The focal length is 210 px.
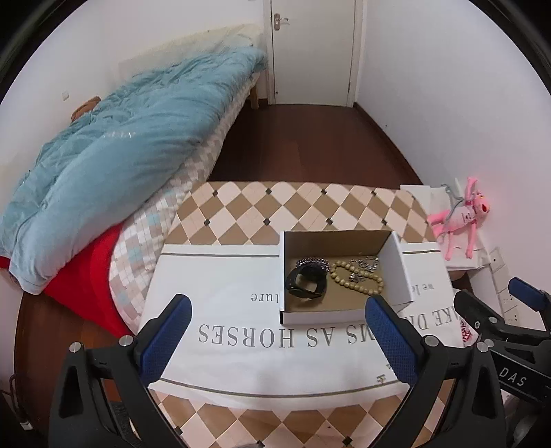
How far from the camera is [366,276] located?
31.9 centimetres

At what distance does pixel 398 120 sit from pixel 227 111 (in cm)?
118.1

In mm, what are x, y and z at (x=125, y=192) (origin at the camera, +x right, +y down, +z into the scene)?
(-295, -81, 327)

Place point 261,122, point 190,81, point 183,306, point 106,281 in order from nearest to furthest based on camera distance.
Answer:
1. point 183,306
2. point 106,281
3. point 190,81
4. point 261,122

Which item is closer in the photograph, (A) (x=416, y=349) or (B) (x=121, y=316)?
(A) (x=416, y=349)

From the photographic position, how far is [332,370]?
0.787ft

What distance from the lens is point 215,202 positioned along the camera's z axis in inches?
17.19

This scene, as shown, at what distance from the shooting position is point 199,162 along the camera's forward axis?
545 mm

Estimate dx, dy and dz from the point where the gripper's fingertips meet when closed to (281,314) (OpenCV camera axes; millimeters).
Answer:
(5, 61, 109)

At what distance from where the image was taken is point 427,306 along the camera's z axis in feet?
0.926

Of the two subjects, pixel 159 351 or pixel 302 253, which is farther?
pixel 302 253

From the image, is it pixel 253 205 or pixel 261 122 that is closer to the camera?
pixel 253 205

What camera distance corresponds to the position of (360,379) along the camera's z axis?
0.228m

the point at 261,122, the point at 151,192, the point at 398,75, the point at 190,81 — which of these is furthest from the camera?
the point at 261,122

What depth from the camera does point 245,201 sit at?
43.4cm

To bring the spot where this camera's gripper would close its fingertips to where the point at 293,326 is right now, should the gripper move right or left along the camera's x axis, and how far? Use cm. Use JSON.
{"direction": "right", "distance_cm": 2.4}

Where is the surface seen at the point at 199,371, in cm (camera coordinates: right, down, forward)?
(-11.1, 19.5, 24.0)

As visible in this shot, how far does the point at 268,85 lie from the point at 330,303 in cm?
217.0

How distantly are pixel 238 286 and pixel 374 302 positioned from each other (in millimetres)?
256

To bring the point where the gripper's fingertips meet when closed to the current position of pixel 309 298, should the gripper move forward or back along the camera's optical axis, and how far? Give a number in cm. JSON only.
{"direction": "forward", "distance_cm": 15.3}

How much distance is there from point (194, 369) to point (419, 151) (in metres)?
1.430

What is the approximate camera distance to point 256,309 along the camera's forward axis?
0.300 meters

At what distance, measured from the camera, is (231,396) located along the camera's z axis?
220 millimetres

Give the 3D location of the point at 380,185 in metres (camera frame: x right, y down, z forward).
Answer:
(0.619, -0.293, 1.142)

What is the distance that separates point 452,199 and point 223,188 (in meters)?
0.950

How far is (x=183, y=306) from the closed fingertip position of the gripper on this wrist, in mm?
58

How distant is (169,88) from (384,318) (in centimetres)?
134.6
